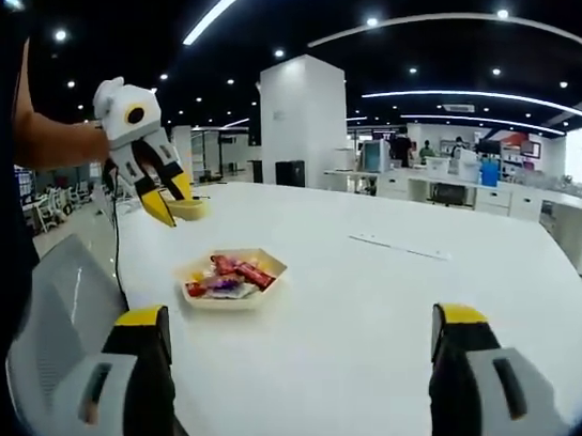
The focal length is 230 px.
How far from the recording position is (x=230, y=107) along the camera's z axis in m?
5.075

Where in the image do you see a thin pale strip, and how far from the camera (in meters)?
(401, 248), 0.537 meters

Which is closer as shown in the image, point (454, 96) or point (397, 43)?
point (397, 43)

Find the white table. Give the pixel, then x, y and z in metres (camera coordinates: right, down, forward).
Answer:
(369, 337), at (0.108, 0.169, 0.271)

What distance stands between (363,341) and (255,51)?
3835 millimetres

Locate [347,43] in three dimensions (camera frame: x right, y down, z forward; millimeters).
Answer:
(823, -2656, 2583)

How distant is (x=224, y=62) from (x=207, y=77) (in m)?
0.658

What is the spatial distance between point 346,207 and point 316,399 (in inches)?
33.91

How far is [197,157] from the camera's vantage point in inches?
219.56

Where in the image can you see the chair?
[59, 305]

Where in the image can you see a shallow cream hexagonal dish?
(200, 297)

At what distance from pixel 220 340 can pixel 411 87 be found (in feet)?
18.213

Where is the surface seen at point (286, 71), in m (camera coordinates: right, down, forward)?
(-0.100, -2.282, 2.968)

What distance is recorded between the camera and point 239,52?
277.7 centimetres

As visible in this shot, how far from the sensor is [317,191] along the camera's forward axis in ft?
4.627

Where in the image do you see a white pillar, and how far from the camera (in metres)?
[303,123], 3.004 metres

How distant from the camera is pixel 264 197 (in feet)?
4.223

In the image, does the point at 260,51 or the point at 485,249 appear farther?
the point at 260,51

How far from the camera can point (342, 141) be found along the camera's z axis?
3.582 meters

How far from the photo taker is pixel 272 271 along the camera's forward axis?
44.4 cm

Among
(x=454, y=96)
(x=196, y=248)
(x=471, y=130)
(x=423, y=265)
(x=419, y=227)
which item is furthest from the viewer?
(x=471, y=130)

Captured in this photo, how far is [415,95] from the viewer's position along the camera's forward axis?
4.447m
